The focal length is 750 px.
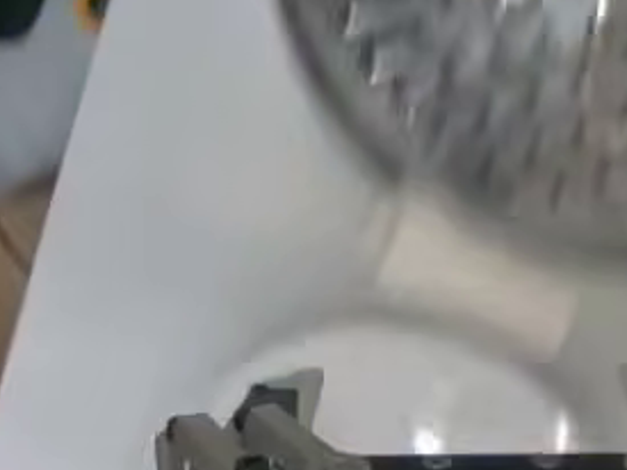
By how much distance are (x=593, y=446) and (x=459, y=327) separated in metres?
0.123

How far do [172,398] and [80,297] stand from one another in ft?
0.271

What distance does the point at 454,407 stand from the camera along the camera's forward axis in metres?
0.472

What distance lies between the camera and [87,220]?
485 mm

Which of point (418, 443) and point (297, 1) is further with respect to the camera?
point (418, 443)

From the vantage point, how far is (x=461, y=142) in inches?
12.96

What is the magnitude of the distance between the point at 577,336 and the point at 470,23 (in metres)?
0.245

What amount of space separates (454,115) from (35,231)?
0.989m

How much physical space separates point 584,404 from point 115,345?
0.302 m

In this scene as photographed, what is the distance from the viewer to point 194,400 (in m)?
0.486

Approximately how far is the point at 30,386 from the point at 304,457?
1.218 feet

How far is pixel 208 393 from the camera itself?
0.463m

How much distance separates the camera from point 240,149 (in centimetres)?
48.1

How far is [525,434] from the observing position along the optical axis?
1.524 feet

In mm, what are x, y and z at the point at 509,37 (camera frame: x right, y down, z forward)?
(88, -89, 327)

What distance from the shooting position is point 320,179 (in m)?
0.480

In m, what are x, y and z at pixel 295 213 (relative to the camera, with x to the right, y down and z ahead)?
(-0.010, -0.014, 0.481)

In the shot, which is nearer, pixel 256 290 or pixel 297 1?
pixel 297 1

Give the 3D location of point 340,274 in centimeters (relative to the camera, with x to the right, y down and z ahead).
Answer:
(1.9, 2.5, 48.1)

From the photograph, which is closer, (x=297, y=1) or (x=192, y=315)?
(x=297, y=1)

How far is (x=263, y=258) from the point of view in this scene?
1.583 feet
